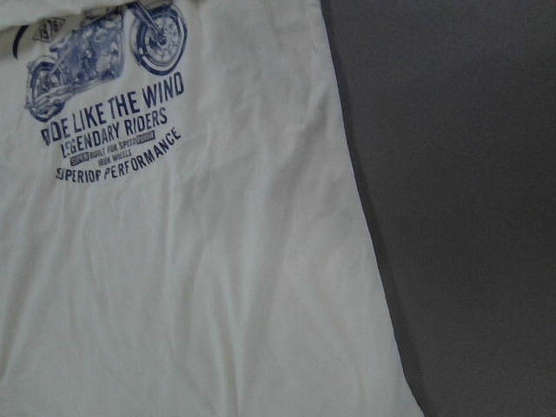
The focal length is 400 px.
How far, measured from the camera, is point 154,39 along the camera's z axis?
0.984 ft

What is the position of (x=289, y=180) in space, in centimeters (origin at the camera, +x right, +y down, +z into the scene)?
(0.7, -1.8, 26.8)

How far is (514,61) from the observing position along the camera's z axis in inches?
8.76

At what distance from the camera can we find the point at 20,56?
1.146 feet

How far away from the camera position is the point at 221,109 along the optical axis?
0.282 m

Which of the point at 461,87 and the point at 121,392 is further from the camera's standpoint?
the point at 121,392

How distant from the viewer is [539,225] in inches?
8.78

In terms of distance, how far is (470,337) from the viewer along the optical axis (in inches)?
9.40

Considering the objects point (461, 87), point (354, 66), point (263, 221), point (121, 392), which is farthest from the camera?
point (121, 392)

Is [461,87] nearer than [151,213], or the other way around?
[461,87]

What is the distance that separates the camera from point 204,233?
293mm

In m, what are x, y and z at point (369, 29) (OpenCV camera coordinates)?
(0.056, -0.110, 0.248)

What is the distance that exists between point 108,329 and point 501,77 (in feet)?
1.092

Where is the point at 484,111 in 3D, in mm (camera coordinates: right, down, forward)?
(117, -55, 229)

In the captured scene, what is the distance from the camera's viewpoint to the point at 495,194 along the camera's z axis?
0.230 meters

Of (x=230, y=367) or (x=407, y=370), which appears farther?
(x=230, y=367)

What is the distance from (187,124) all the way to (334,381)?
0.206 meters

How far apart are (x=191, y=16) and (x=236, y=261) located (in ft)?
0.583

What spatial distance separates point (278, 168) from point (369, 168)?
6.0 cm

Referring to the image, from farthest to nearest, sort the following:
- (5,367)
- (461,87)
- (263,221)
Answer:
1. (5,367)
2. (263,221)
3. (461,87)

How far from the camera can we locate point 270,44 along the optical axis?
0.267 m

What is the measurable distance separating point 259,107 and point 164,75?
8.2 centimetres

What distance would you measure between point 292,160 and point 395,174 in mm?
67
